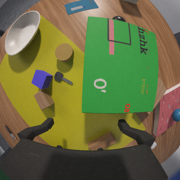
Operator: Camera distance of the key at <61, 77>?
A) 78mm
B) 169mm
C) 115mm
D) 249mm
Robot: B) 169mm
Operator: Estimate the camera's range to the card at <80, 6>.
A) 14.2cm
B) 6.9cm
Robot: A) 14.2cm
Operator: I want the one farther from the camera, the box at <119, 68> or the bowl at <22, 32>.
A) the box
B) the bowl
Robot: B) the bowl
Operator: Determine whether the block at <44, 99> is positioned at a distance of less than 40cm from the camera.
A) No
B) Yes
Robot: B) Yes
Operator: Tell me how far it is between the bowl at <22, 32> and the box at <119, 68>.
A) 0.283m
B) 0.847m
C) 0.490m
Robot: A) 0.283m
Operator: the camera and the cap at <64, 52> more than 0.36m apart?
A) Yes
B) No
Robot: B) No
